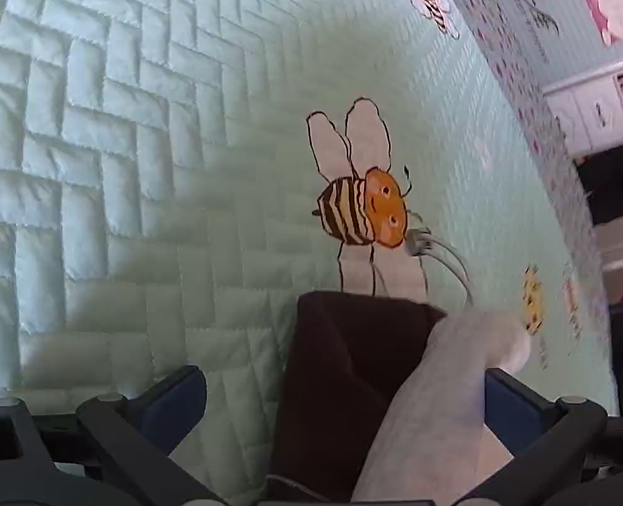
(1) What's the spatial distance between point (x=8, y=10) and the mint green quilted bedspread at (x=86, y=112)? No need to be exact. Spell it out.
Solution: Two inches
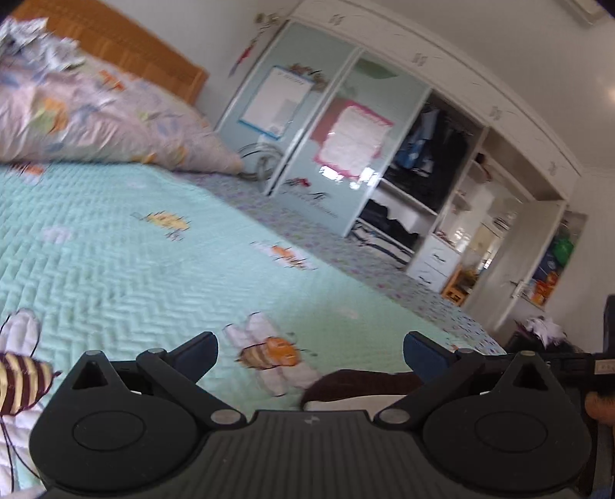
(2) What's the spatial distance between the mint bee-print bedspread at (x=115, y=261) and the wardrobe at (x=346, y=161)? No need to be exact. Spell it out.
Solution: Eighty-eight inches
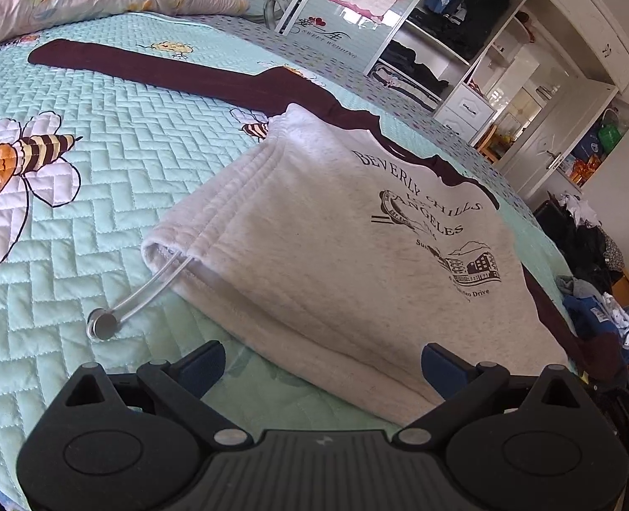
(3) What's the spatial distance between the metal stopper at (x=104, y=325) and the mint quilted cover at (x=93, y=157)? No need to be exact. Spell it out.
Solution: Six inches
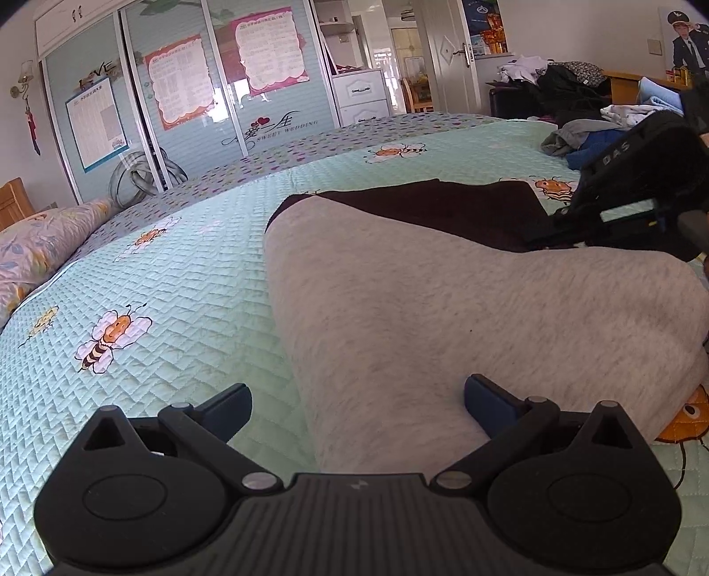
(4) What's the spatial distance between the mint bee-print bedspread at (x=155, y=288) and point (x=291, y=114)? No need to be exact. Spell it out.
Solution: Eighty-five inches
